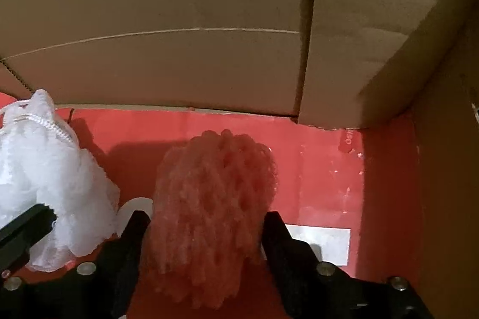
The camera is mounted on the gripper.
Question: Teleop here, how wide is the red knitted pompom so I can set the jaws? Answer in centimetres. Tell me briefly.
Answer: Around 4.7 centimetres across.

Question: In terms of distance to the camera, which is greater: the cardboard box seen at 325,4 or the red knitted pompom? Tell me briefly.
Answer: I'd go with the red knitted pompom.

